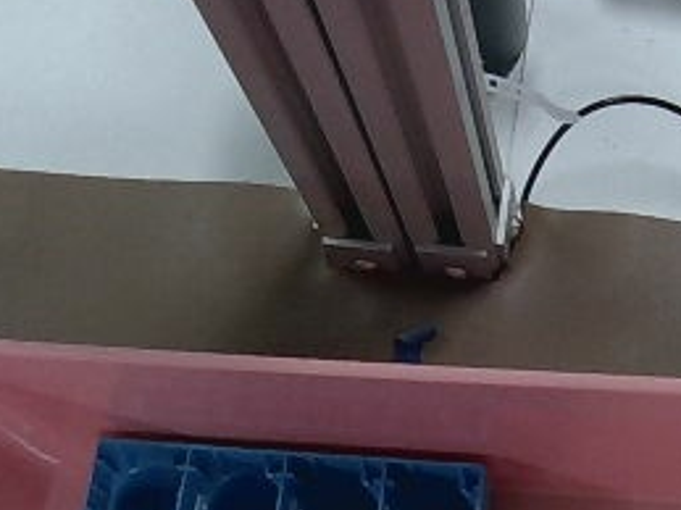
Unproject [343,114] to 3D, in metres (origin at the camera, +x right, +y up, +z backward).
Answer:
(0.001, 0.040, -0.349)

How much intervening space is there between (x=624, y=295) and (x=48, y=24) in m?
0.382

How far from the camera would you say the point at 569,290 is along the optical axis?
1.409ft

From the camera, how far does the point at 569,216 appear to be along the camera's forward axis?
17.30 inches

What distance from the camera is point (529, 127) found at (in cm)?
58.7

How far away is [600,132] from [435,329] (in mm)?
189

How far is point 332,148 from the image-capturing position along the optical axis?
38.1 centimetres

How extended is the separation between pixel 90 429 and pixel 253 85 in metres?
0.136

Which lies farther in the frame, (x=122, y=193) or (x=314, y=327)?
(x=122, y=193)

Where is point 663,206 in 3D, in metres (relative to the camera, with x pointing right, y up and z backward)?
(0.150, 0.023, -0.553)

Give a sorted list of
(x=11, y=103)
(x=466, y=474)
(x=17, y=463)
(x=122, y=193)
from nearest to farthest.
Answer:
(x=466, y=474), (x=17, y=463), (x=122, y=193), (x=11, y=103)

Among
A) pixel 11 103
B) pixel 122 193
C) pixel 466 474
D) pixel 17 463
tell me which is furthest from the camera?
pixel 11 103

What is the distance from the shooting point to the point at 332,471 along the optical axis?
390 mm

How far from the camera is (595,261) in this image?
0.431 meters

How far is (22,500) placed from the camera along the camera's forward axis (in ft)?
1.406

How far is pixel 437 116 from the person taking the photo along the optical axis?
34.0 cm

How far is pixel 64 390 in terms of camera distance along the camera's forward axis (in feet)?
1.233

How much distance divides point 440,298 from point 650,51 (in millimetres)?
222

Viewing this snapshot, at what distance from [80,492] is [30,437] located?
0.100 ft

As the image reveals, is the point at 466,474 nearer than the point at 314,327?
Yes

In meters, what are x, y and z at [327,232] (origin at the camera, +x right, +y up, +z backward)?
(-0.004, 0.008, -0.432)

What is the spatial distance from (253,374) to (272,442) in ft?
0.215
